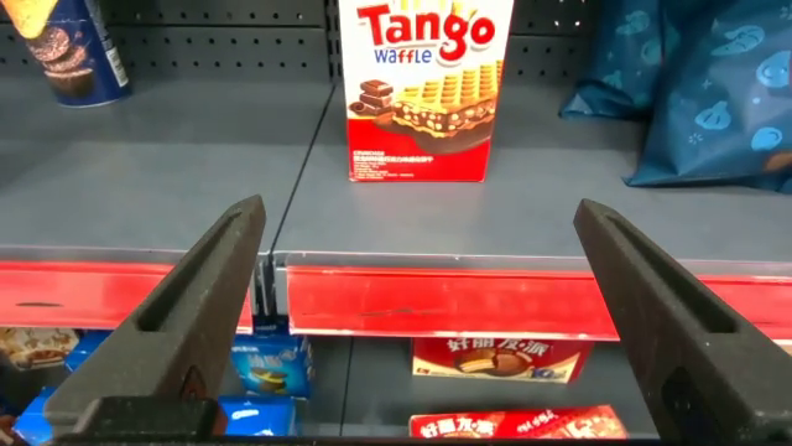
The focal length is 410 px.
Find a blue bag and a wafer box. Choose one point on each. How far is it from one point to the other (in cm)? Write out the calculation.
Blue bag: pixel (699, 86), depth ≈ 29.2 cm
Wafer box: pixel (421, 86), depth ≈ 27.1 cm
Offset in the image plane ≈ 20.6 cm
Depth offset = 29.2 − 27.1 = 2.1 cm
Total distance = √(offset in the image plane² + depth offset²) = √(20.6² + 2.1²) = 20.7 cm
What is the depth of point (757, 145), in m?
0.272
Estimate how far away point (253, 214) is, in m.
0.117
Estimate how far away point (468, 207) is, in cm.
29.1
